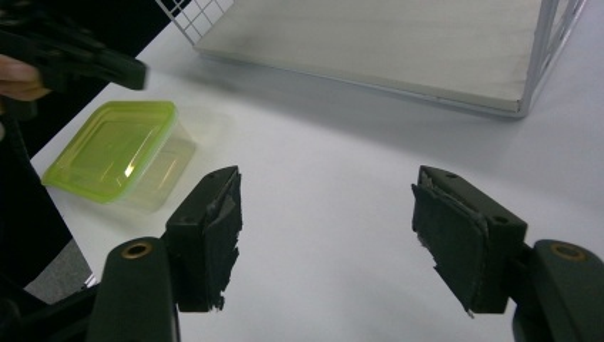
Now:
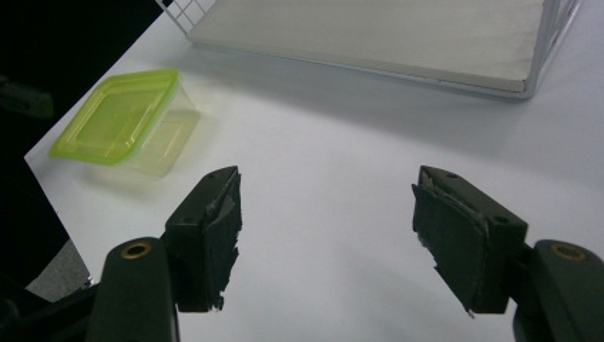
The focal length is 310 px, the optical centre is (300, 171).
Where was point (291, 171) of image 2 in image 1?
[293, 181]
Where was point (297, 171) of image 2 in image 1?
[299, 182]
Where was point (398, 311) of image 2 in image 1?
[394, 320]
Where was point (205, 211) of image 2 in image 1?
on the gripper
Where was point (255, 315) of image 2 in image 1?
[255, 321]
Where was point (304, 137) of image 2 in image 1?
[306, 148]
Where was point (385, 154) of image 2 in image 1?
[385, 167]
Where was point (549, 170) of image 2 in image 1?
[541, 187]
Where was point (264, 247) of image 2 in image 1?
[265, 254]
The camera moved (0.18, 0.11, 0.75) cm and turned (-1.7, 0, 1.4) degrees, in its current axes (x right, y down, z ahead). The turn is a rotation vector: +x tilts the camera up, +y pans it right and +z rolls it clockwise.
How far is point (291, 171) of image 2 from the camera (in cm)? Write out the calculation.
In image 1: (293, 181)
Lens distortion: small
With the camera's turn undone = (293, 181) rotated by (1.7, 0, -1.4) degrees = (293, 172)
Disparity in x = 293 - 291 = 2 px, too small to triangulate
Depth by eye: about 23.5 cm
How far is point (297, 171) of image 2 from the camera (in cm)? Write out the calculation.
In image 1: (299, 182)
Lens distortion: small
With the camera's turn undone = (299, 182) rotated by (1.7, 0, -1.4) degrees = (299, 173)
Disparity in x = 299 - 297 = 2 px, too small to triangulate
Depth by eye: about 23.3 cm
